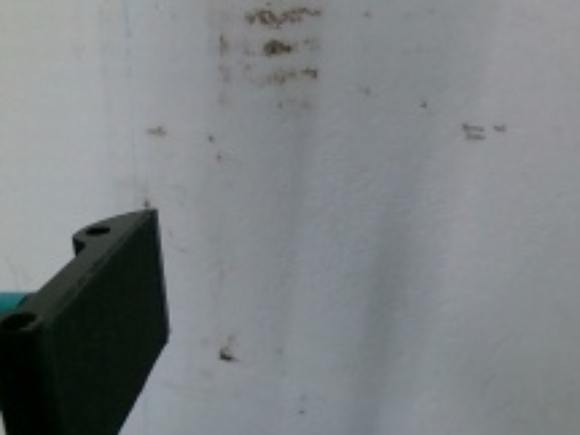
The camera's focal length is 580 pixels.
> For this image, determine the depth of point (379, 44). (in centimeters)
It's roughly 21.6 centimeters from the lens.
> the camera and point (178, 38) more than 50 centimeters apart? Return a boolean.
false
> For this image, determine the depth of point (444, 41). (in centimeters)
It's roughly 21.0 centimeters from the lens.
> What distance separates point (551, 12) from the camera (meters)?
Roughly 0.200 meters.
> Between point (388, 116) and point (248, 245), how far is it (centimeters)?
Roughly 7.9 centimeters.
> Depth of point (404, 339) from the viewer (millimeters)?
Around 245 millimeters.
